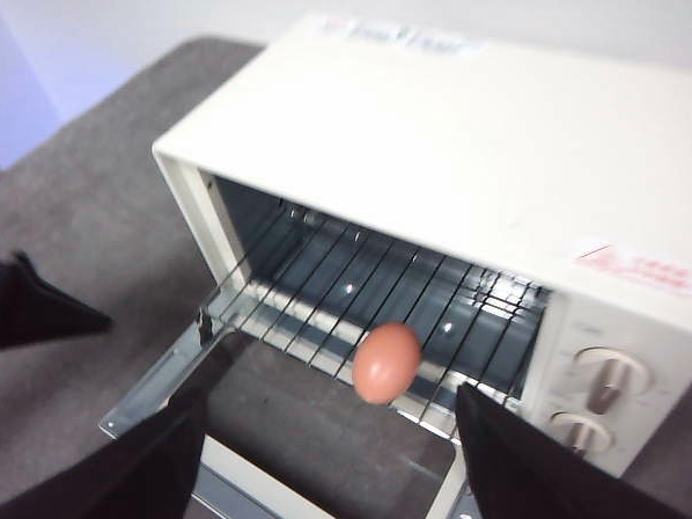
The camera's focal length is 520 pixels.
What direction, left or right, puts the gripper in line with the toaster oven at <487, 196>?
Right.

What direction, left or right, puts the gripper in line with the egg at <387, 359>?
Right.

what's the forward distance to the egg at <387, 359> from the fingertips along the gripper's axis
20.4 centimetres.

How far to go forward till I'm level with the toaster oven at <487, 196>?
19.3 centimetres.

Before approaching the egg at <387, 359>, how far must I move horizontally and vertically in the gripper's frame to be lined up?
3.7 centimetres right, 10.8 centimetres down.

